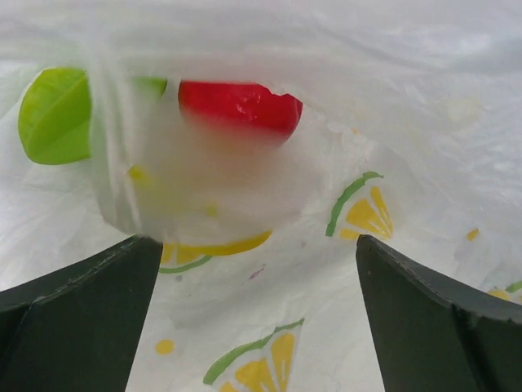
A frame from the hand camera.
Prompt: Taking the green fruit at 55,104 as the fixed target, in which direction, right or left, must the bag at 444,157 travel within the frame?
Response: Left

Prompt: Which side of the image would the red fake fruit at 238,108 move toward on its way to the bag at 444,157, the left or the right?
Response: Right

